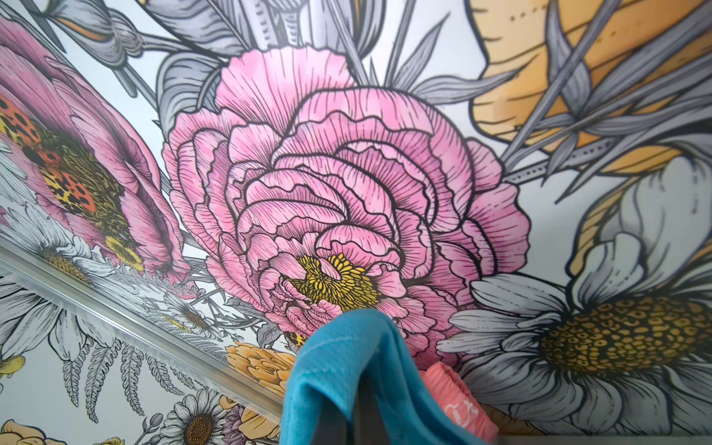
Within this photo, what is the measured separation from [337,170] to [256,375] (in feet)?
1.78

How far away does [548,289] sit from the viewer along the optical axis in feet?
0.58

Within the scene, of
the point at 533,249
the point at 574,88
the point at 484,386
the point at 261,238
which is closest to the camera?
the point at 574,88

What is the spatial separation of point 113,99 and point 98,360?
1.769 ft

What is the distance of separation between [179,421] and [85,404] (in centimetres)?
16.3

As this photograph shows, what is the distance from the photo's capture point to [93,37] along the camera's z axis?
0.17 meters

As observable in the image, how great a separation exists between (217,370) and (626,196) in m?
0.69

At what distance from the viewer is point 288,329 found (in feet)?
1.18

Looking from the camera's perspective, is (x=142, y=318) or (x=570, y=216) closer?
(x=570, y=216)

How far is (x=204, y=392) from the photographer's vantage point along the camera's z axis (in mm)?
553

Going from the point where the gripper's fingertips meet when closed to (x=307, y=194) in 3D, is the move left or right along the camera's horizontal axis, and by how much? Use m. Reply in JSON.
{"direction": "left", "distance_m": 0.031}

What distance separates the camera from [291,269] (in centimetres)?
26.5

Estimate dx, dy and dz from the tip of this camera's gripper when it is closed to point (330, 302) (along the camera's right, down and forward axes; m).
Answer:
(-0.019, 0.020, 0.184)

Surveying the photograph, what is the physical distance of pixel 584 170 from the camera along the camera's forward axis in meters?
0.12

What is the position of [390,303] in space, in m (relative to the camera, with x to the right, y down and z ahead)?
(0.040, 0.063, 0.246)

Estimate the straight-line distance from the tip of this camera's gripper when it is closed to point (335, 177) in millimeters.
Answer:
121

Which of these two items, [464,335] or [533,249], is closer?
[533,249]

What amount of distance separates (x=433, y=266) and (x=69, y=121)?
348mm

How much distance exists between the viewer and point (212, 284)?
0.35m

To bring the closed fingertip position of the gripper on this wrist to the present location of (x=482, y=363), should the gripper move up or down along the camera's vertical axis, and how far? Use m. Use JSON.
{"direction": "down", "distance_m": 0.074}

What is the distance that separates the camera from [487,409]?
0.32m

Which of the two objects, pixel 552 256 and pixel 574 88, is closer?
pixel 574 88

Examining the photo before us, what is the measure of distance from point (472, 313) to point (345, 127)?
178mm

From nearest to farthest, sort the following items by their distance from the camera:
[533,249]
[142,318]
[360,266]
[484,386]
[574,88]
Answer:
1. [574,88]
2. [533,249]
3. [360,266]
4. [484,386]
5. [142,318]

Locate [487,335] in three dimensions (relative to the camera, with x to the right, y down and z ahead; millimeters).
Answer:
(126, 85, 227)

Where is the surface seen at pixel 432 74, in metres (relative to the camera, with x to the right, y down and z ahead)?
(0.040, -0.073, 0.122)

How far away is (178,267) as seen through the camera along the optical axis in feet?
1.14
